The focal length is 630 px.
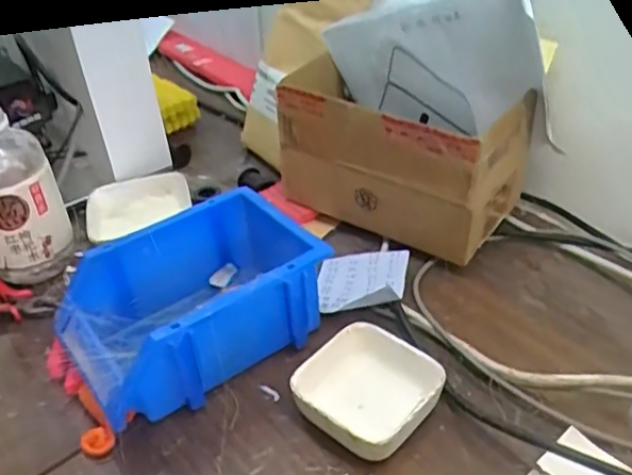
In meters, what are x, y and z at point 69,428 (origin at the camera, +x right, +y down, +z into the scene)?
(-0.172, 0.134, 0.443)

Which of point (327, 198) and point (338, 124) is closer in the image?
point (338, 124)

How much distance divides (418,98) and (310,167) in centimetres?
12.1

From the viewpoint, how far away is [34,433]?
17.55 inches

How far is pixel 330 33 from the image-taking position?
1.867 feet

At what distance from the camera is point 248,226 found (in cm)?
54.1

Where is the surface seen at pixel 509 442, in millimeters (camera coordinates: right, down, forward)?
(125, 132, 409)

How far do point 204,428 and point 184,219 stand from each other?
0.547ft

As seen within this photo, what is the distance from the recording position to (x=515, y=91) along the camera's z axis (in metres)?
0.539

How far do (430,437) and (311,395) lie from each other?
8.4cm

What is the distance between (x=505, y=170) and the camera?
52.9 centimetres

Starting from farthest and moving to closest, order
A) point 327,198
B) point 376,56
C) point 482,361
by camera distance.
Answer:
point 327,198 → point 376,56 → point 482,361

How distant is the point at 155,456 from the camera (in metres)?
0.422

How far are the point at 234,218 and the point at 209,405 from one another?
0.516 ft

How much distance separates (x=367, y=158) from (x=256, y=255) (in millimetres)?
128

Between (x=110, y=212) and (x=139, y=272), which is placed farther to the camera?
(x=110, y=212)

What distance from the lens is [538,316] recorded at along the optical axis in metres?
0.501

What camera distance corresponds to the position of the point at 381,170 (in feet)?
1.757

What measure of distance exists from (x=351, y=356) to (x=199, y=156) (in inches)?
15.22

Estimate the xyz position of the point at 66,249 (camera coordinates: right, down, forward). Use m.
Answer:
(-0.227, 0.011, 0.577)

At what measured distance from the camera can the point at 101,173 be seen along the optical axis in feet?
2.665

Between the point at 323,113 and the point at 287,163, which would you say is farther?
the point at 287,163

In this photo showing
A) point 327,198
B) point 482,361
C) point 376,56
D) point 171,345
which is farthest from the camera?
point 327,198
